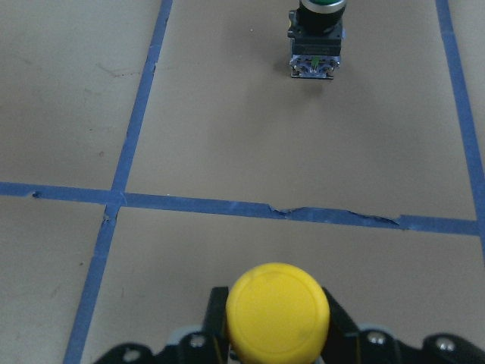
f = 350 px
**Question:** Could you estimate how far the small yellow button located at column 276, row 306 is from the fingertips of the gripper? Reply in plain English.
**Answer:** The small yellow button located at column 276, row 306 lies roughly 1.3 in from the fingertips.

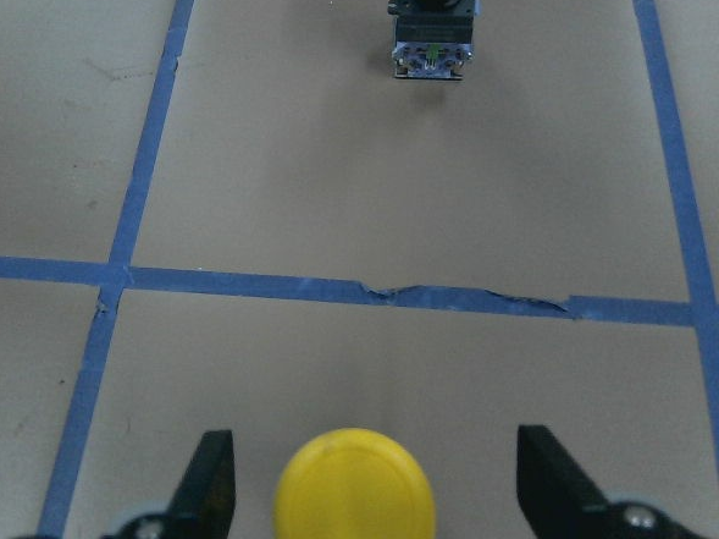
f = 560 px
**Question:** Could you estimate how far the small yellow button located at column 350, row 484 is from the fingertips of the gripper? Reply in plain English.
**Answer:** The small yellow button located at column 350, row 484 lies roughly 0.7 in from the fingertips.

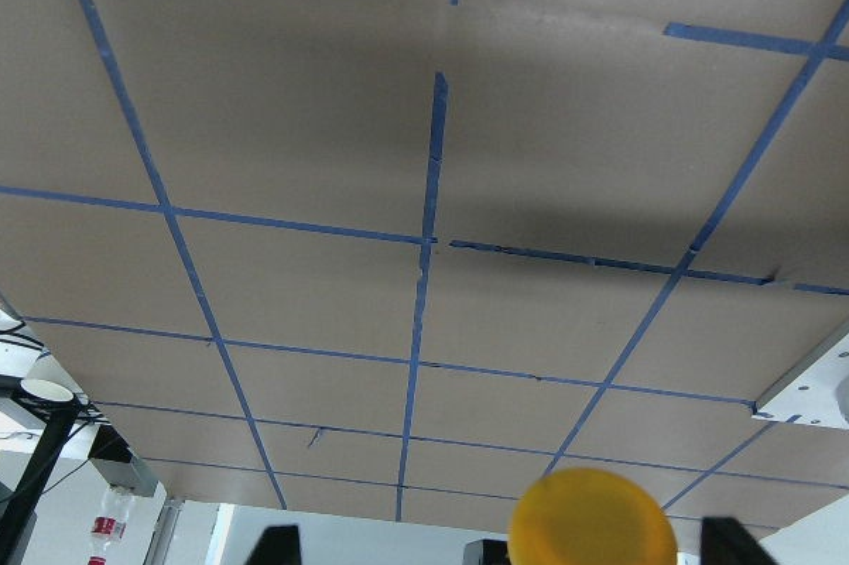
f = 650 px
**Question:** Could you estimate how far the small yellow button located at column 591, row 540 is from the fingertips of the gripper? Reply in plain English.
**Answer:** The small yellow button located at column 591, row 540 lies roughly 2.8 in from the fingertips.

